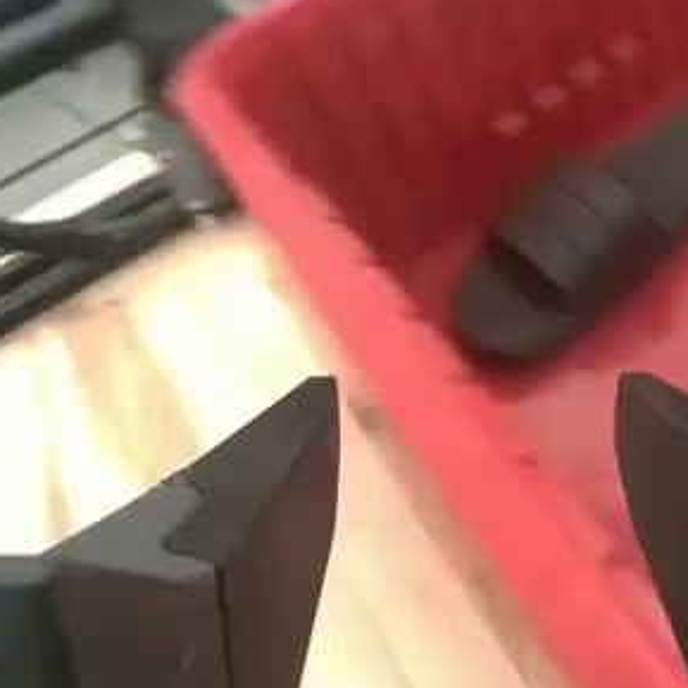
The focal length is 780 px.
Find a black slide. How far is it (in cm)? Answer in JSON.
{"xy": [598, 224], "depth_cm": 44.1}
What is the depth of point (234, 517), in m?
0.065
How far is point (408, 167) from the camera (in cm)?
48.8
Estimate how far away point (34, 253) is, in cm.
61.4
